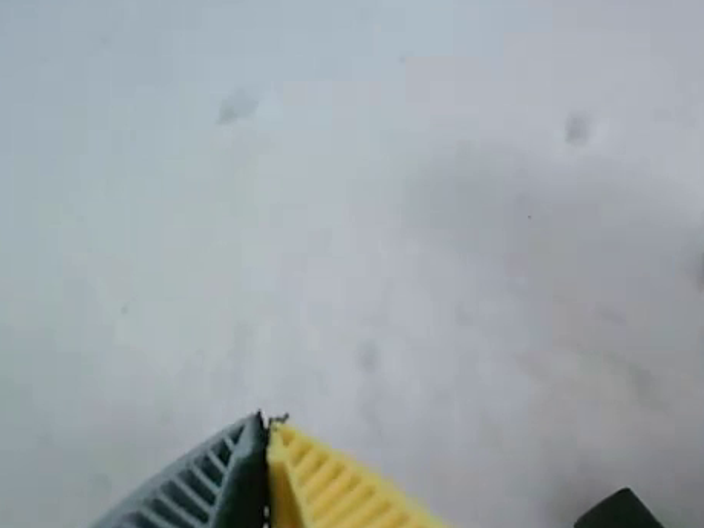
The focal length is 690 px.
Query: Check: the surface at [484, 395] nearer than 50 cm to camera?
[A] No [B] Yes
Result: B
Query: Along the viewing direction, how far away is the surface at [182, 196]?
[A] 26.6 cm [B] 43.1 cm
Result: A
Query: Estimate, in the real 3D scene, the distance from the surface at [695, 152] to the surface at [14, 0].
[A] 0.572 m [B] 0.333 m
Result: B
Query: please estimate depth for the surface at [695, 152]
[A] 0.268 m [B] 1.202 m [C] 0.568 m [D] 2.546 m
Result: A
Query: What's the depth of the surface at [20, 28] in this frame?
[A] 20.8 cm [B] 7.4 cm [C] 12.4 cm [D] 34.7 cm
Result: D
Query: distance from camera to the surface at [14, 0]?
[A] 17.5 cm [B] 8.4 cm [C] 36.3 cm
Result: C
